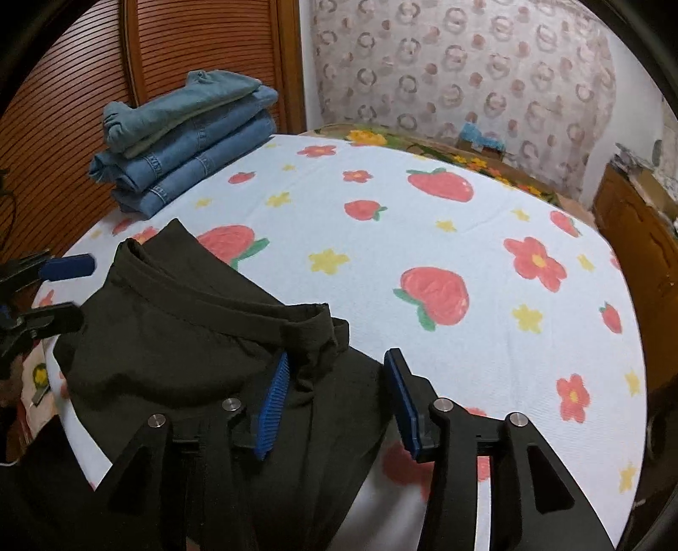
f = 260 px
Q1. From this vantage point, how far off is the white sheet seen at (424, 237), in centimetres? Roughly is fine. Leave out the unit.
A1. 22

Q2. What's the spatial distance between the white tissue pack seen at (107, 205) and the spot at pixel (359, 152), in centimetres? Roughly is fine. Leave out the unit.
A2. Not in the image

